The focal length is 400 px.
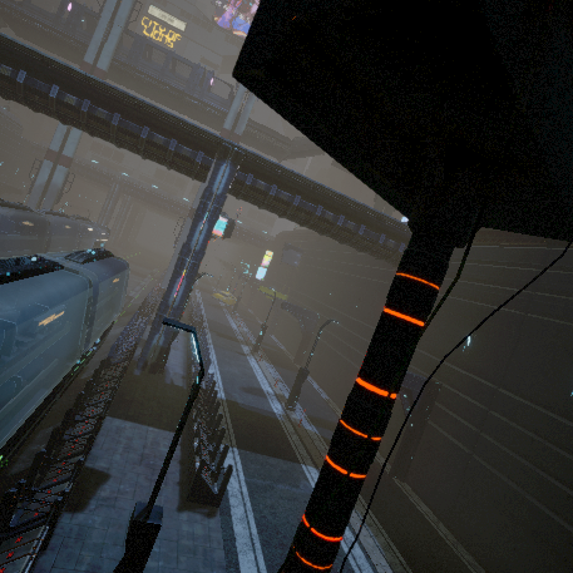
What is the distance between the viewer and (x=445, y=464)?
1729 cm

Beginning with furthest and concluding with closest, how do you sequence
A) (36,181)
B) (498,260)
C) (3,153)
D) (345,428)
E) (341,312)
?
1. (3,153)
2. (36,181)
3. (341,312)
4. (498,260)
5. (345,428)

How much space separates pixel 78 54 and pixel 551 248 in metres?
45.3

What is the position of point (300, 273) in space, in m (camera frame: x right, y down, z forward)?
(1.70, -1.55, 47.14)

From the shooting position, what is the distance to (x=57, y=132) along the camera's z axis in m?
38.5

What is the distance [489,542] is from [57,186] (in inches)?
1681

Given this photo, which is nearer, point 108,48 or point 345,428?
point 345,428

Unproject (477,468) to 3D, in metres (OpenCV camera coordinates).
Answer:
(7.41, 7.02, 15.52)

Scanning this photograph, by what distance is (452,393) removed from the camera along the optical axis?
59.3 feet

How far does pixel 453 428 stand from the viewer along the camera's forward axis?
1731cm

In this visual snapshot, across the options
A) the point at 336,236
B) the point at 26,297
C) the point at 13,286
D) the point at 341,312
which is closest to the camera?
the point at 13,286

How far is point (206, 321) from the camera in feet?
131

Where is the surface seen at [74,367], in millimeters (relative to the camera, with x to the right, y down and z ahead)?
(-7002, 2679, 13546)

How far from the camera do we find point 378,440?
7.82ft

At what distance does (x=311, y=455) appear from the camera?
17.9m

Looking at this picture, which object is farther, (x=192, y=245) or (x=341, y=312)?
(x=341, y=312)

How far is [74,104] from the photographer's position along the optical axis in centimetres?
1812

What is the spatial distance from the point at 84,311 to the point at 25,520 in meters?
6.01

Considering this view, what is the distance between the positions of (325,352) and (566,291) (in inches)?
781

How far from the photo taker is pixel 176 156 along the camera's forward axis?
19630 millimetres

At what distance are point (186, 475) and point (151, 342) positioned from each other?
28.6ft

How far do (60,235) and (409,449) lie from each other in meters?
29.7

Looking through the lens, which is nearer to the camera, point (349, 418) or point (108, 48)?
point (349, 418)
